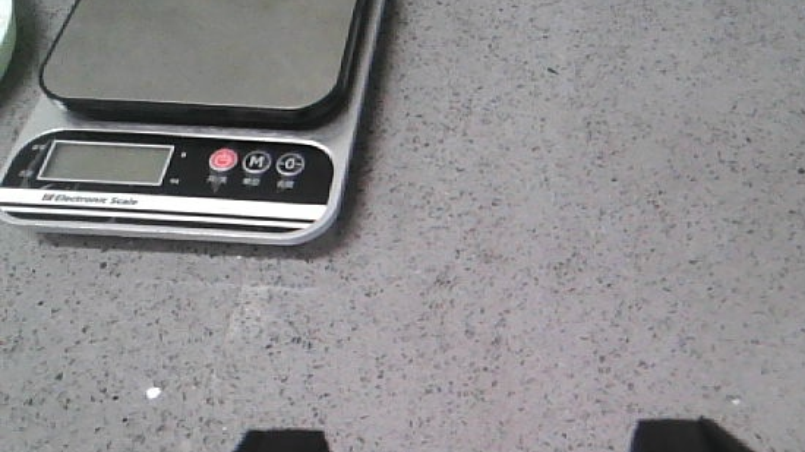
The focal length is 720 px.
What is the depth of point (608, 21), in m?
0.38
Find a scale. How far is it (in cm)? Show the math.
Position in the image: (202, 79)
Edges: (39, 80), (364, 97)
Size in pixels = √((364 − 39)² + (97 − 80)²) = 325 px
True size ≈ 14.1 cm
Distance from the camera = focal length × true size ÷ size in pixels = 720 × 14.1 ÷ 325 = 31.2 cm
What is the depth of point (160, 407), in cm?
27.7
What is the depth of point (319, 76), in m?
0.32
